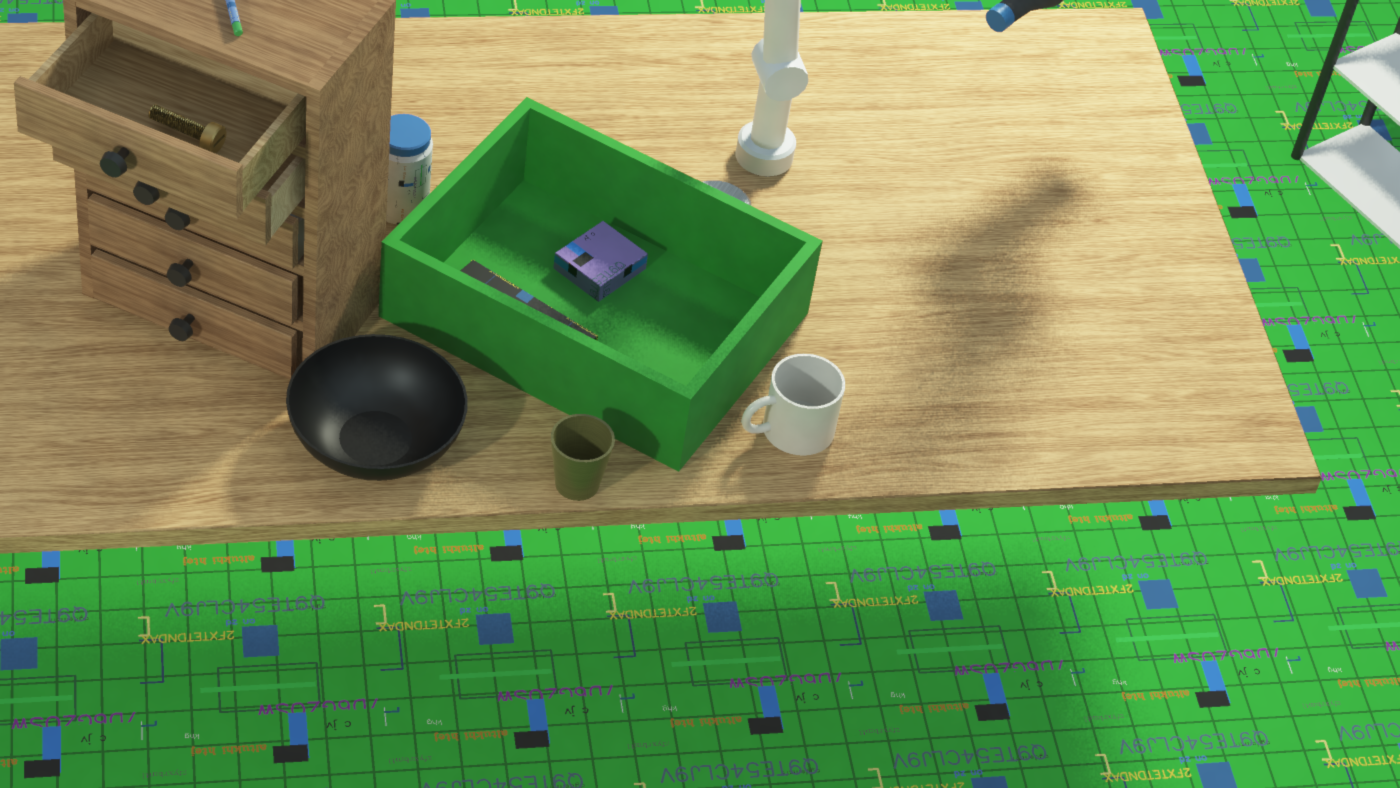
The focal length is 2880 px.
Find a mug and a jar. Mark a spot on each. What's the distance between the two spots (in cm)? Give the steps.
Mug: pixel (800, 405), depth ≈ 316.4 cm
Jar: pixel (408, 165), depth ≈ 331.6 cm
Offset across the image ≈ 52.4 cm
Depth offset = 331.6 - 316.4 = 15.2 cm
Total distance = √(offset across the image² + depth offset²) = √(52.4² + 15.2²) = 54.6 cm
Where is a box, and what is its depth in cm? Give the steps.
Position in the image: (600, 261)
Opposite edges: (571, 281), (629, 240)
Size in pixels = √((629 - 571)² + (281 - 240)²) = 71 px
Physical size ≈ 8.7 cm
Distance from the camera = focal length × physical size / size in pixels = 2880 × 8.7 / 71 = 352.9 cm
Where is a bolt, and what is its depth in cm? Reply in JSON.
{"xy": [206, 134], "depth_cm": 289.9}
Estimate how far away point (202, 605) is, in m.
4.014
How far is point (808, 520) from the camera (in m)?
4.242
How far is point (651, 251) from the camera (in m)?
3.406
